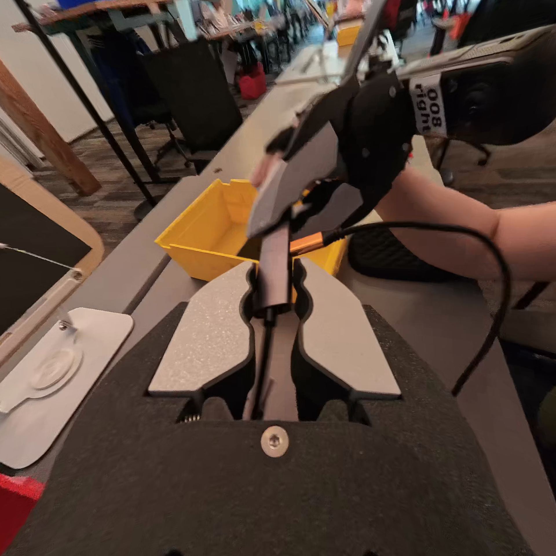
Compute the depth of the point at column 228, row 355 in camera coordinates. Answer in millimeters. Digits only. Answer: 72
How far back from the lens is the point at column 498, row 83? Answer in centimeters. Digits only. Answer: 11.1
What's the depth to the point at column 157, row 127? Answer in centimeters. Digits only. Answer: 382.0
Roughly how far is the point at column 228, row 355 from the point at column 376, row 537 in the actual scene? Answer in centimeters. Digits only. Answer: 5.0
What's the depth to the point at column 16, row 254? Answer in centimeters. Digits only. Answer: 27.3
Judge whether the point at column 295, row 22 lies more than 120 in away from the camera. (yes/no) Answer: yes
